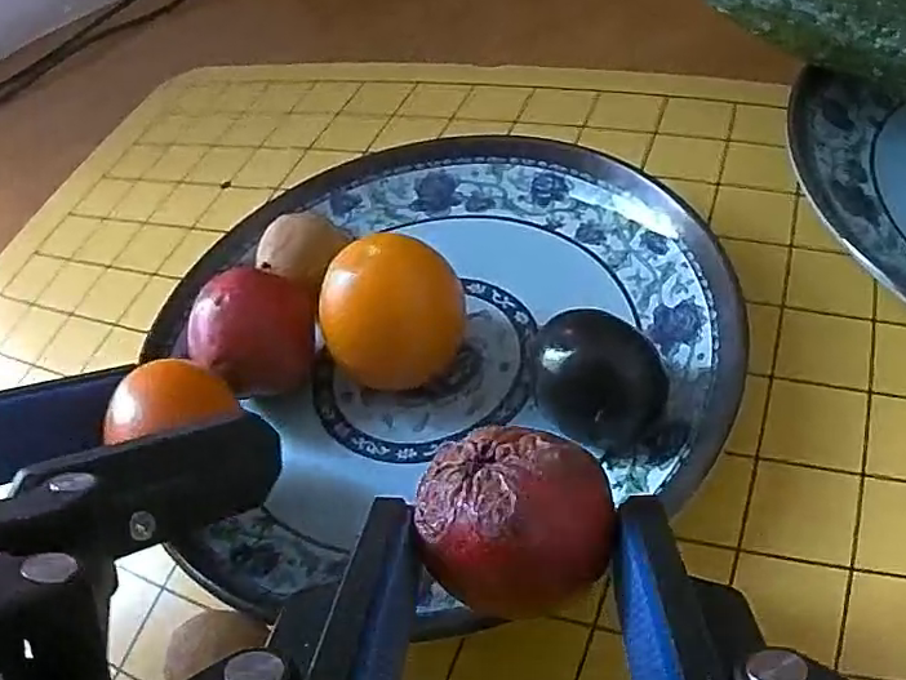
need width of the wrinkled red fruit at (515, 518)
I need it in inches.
1.1 in
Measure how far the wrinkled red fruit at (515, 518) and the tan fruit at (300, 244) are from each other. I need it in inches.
4.3 in
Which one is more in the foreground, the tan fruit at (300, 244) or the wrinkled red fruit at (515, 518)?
the wrinkled red fruit
